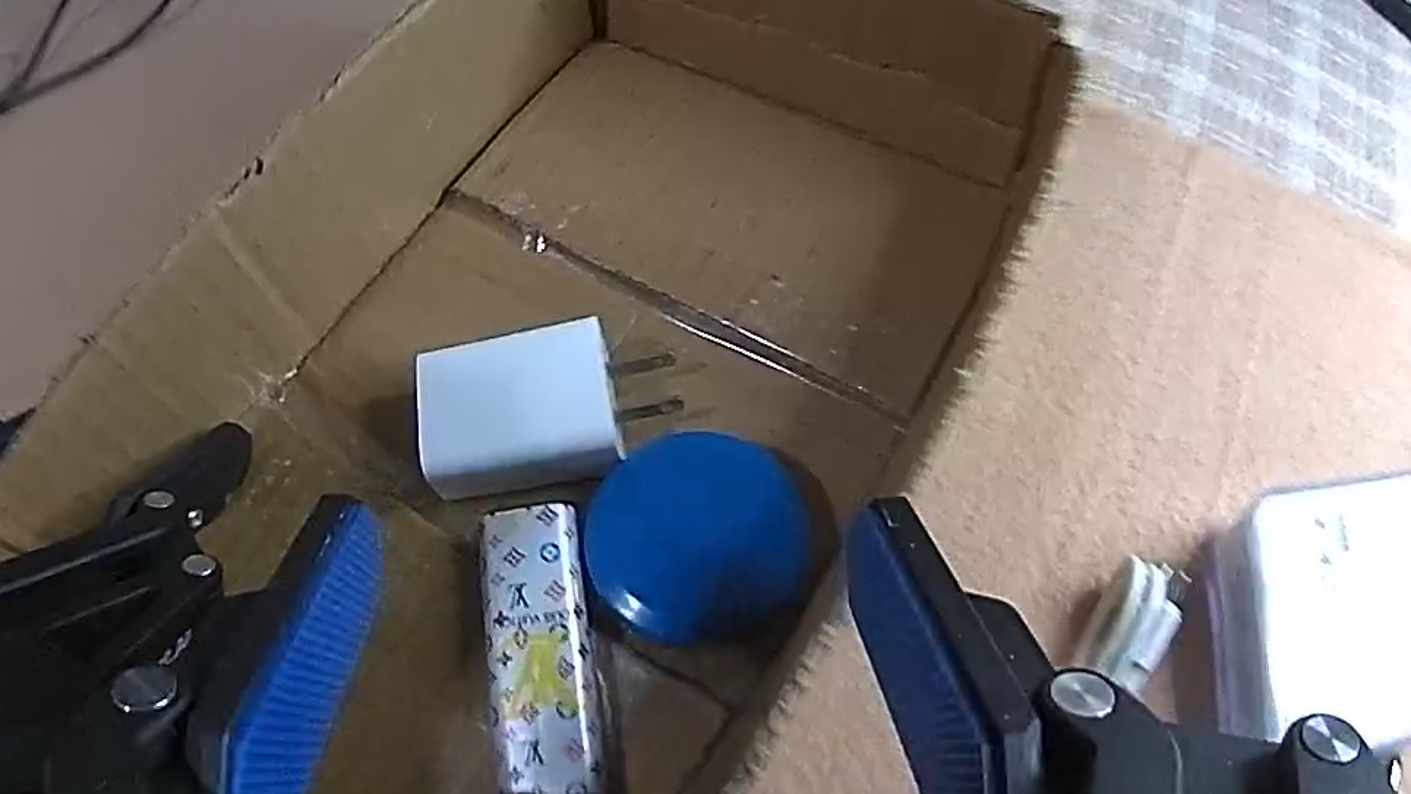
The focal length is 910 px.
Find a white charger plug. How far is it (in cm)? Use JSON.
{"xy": [513, 419], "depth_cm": 21.0}
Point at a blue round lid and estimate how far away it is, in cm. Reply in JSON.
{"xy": [703, 536], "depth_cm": 19.4}
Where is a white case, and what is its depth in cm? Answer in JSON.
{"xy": [1340, 610], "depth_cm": 15.0}
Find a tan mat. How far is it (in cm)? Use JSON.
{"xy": [1266, 317], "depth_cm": 21.8}
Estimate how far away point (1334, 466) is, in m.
0.19
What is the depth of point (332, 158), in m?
0.24
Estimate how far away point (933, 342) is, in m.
0.23
